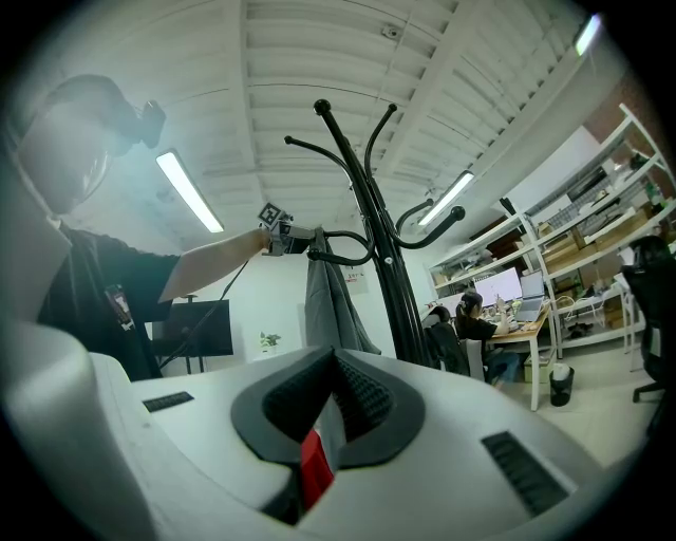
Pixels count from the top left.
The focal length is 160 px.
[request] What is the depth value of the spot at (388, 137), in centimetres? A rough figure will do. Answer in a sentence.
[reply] From the lens, the spot at (388, 137) is about 139 cm away.
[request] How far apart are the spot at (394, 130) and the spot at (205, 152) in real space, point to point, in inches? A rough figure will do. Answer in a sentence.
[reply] The Euclidean distance from the spot at (394, 130) to the spot at (205, 152) measures 76 in.
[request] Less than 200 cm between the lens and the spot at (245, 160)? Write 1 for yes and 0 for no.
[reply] 1
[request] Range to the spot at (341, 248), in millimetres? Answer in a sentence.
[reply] The estimated depth of the spot at (341, 248) from the camera is 2570 mm.
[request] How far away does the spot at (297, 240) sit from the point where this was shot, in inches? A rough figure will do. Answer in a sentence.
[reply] The spot at (297, 240) is at a depth of 18 in.
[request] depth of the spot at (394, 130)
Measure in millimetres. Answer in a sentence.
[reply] The estimated depth of the spot at (394, 130) from the camera is 1305 mm.
